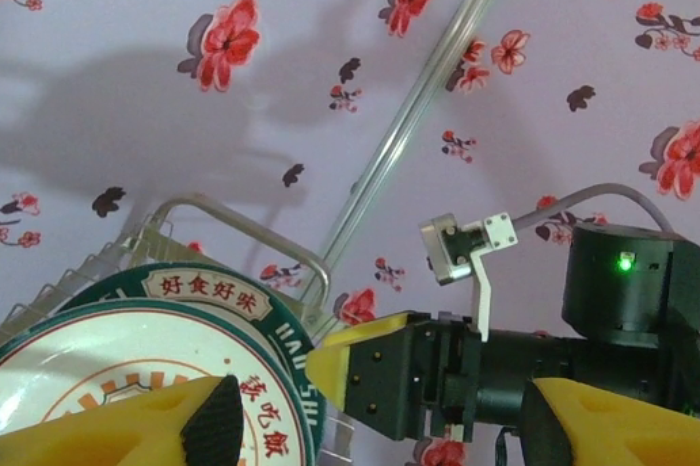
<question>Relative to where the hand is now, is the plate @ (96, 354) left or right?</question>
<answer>left</answer>
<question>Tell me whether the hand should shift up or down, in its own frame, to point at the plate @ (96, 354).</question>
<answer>down</answer>
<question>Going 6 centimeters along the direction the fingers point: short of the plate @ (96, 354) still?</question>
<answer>yes</answer>
